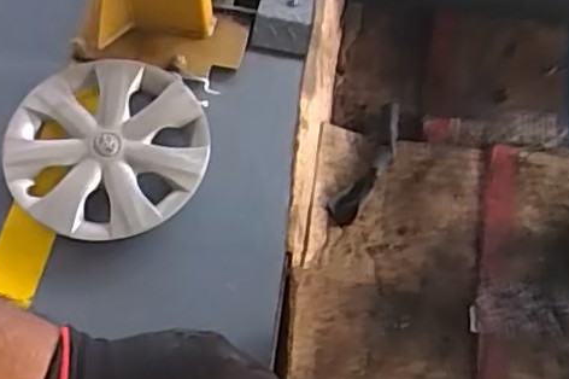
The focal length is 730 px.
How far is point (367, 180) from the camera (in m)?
0.56
